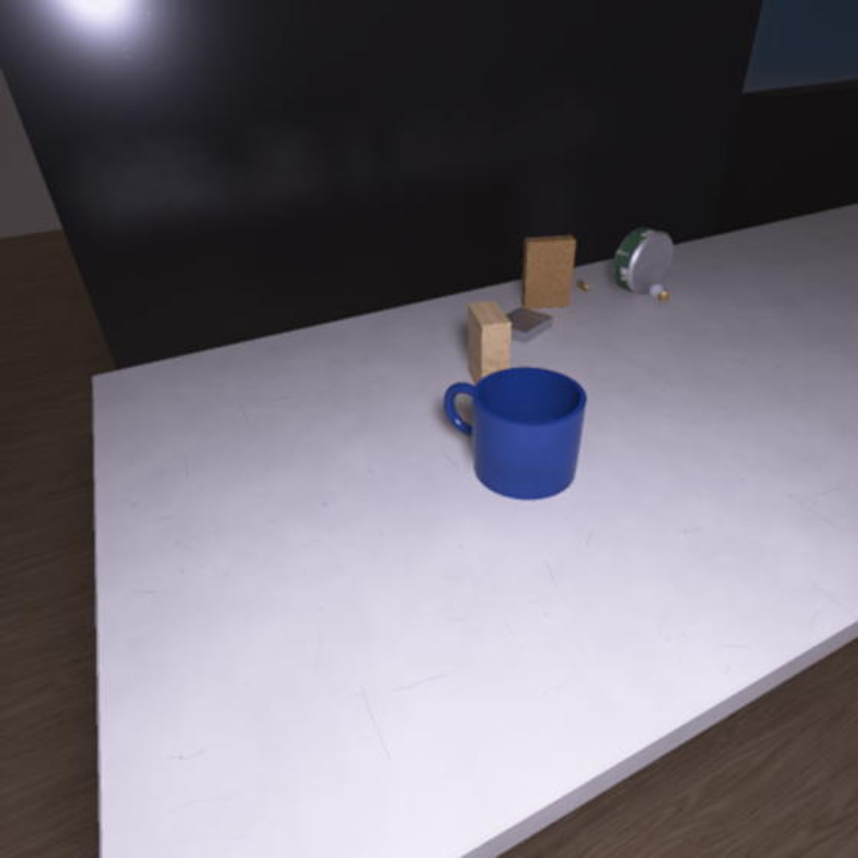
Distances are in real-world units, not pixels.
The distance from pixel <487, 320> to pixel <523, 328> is 15.1 cm.
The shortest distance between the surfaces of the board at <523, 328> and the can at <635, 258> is 13.5 cm.
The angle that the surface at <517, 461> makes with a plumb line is 1 degree.
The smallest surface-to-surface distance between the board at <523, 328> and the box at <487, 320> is 7.4 cm.
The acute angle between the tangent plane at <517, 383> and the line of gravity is 0 degrees.
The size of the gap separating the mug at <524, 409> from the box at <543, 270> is 29.9 cm.
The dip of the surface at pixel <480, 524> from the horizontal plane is 0 degrees.
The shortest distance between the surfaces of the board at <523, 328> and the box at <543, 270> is 2.5 cm.
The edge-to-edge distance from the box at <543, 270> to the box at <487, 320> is 17.2 cm.
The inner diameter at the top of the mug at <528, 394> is 8.2 cm.
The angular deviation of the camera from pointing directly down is 56 degrees.
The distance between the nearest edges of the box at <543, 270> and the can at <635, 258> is 6.6 cm.
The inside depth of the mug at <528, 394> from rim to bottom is 7.1 cm.
